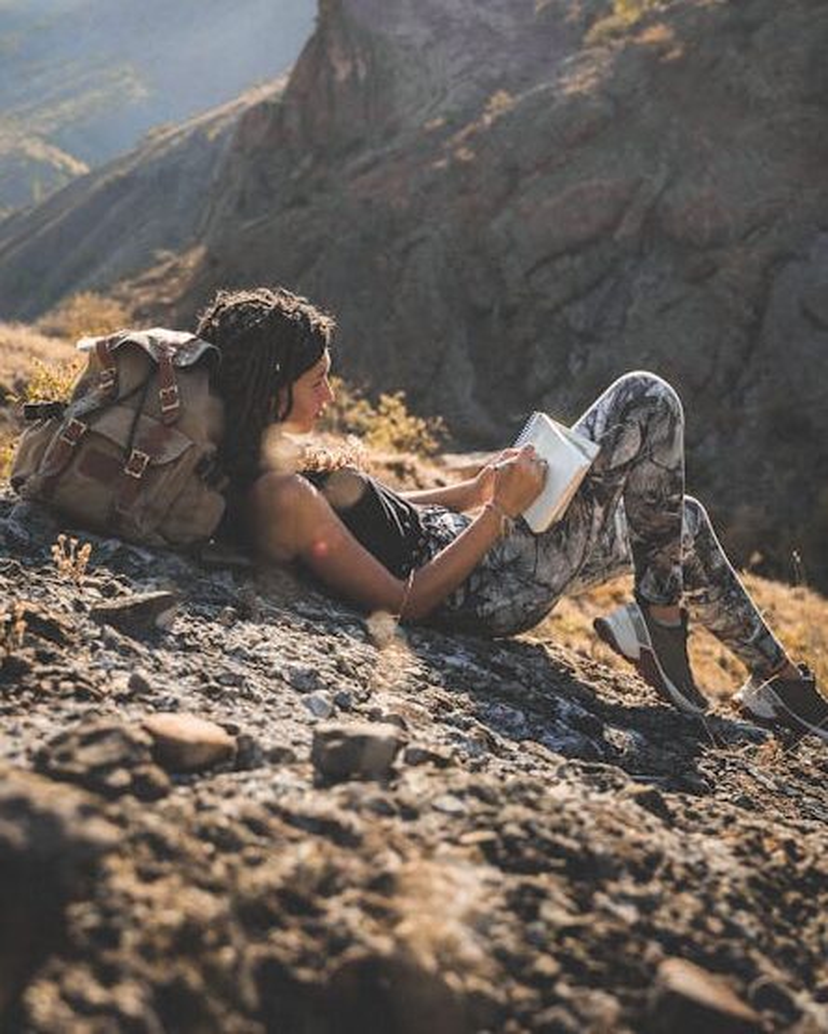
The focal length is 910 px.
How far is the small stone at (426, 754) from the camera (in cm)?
254.3
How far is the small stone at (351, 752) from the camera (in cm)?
233.4
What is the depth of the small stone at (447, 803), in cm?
223.4
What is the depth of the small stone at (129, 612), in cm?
318.6
